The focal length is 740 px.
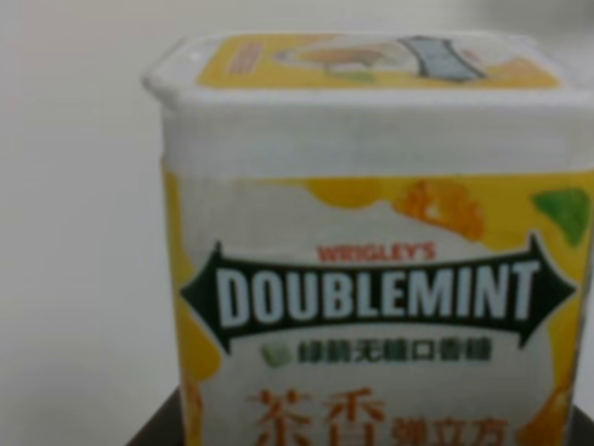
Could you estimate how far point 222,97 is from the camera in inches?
2.50

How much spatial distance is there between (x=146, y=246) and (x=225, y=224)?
269mm

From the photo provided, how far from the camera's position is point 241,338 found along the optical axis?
70 millimetres

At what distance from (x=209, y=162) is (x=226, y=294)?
0.013 metres

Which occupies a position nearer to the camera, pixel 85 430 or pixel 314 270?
pixel 314 270

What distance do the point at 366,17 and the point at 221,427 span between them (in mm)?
282

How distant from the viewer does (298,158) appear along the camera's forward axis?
2.53 inches

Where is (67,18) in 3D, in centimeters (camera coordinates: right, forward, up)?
(-10.4, 35.0, 9.3)

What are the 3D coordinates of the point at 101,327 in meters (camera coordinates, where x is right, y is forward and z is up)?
(-0.084, 0.326, -0.045)

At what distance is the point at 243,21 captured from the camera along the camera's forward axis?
338 millimetres

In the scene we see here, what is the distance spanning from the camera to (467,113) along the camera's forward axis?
63 millimetres

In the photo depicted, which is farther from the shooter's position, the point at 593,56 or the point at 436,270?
the point at 593,56

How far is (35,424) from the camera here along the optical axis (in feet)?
1.061

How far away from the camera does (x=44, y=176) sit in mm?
339

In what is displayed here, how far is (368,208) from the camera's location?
0.065m

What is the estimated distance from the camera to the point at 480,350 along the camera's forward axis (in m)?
0.070

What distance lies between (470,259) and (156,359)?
270 mm

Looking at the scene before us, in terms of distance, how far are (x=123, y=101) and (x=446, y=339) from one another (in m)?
0.293

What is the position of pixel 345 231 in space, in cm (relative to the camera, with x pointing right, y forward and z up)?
(0.4, 6.6, -0.1)

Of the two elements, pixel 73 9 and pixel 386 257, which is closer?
pixel 386 257

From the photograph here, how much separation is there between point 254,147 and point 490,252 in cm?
2.3
